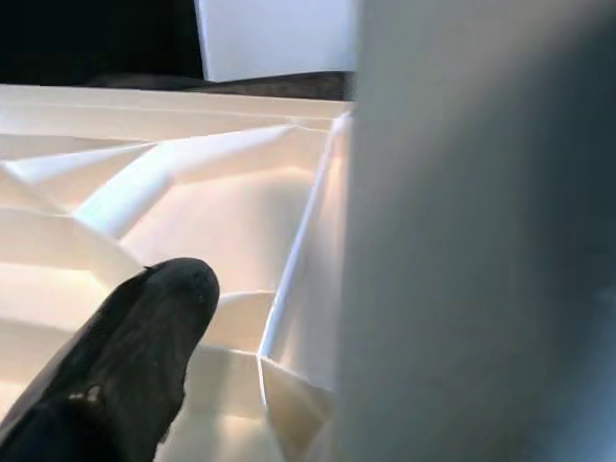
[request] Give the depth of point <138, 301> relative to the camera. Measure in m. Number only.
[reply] 0.072
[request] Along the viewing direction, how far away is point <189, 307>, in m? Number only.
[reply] 0.082
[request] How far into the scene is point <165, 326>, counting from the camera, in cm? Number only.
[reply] 7.3
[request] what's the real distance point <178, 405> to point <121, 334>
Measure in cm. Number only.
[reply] 1.8
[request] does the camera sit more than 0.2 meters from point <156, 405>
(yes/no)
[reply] No.
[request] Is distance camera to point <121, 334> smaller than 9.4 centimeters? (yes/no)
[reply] Yes.
